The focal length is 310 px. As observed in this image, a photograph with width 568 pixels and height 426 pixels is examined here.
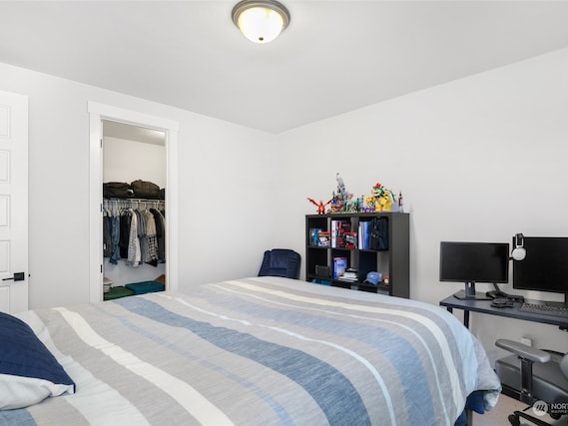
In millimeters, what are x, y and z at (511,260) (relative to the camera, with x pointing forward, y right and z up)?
(2470, 1809, -381)

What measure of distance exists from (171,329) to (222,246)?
2.39 metres

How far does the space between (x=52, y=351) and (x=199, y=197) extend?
2515 millimetres

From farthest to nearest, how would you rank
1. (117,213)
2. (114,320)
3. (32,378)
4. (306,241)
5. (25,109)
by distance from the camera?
(117,213) > (306,241) > (25,109) > (114,320) > (32,378)

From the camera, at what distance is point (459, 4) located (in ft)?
5.98

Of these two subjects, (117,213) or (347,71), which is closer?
(347,71)

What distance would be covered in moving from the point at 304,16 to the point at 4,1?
173cm

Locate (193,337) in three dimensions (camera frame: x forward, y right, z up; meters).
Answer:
(1.34, -0.39, -0.53)

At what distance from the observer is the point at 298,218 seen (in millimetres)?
4104

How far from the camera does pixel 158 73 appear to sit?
8.71 ft

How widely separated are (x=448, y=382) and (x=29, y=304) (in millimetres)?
3038

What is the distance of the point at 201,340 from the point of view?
1.31 meters

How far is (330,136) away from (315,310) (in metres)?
2.57

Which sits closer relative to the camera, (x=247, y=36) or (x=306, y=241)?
(x=247, y=36)

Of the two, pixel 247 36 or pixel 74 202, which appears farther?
pixel 74 202

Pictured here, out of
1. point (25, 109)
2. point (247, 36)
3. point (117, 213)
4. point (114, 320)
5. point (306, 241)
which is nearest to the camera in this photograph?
point (114, 320)

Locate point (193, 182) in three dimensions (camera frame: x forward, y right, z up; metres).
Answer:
(3.58, -1.03, 0.35)

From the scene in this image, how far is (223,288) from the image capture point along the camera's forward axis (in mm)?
2292

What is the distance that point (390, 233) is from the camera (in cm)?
286

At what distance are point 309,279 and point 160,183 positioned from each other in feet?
9.72

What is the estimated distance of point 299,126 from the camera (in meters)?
4.15

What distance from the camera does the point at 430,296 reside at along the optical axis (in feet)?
9.67

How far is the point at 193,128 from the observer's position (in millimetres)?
3598
